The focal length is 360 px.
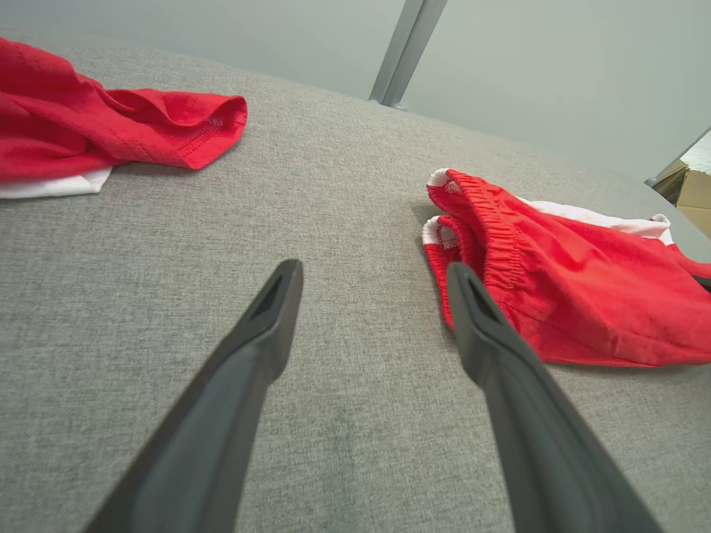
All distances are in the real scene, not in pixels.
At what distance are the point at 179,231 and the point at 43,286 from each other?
5.6cm

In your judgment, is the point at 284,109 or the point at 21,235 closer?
the point at 21,235

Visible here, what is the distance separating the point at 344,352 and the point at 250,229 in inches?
3.11

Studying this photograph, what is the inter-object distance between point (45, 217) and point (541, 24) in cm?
74.8

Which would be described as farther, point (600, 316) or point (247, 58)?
point (247, 58)

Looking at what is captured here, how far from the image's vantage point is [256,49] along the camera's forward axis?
52.6 cm

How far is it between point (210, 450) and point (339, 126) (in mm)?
266

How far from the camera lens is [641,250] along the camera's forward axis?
0.813 ft

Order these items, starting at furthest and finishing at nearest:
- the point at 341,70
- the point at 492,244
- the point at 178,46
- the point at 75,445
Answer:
the point at 341,70 → the point at 178,46 → the point at 492,244 → the point at 75,445

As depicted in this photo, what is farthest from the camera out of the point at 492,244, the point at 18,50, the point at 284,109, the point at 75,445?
the point at 284,109

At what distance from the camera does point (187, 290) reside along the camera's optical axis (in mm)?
155

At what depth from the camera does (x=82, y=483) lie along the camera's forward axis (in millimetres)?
109

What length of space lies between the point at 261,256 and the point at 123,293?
0.197ft

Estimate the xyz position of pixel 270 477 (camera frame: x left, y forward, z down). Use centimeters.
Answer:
(3.0, 12.8, 7.4)

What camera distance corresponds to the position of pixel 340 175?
241 millimetres

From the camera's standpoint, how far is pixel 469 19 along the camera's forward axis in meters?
0.575

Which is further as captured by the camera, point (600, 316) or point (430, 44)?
point (430, 44)

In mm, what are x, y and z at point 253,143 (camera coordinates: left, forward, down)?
(66, 232, -80)

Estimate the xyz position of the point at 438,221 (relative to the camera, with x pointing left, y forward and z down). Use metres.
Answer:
(-0.052, 0.225, -0.028)

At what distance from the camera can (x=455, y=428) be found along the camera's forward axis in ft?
0.533

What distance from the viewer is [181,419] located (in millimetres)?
63

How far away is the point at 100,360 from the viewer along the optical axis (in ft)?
0.424

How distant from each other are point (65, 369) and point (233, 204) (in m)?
0.103
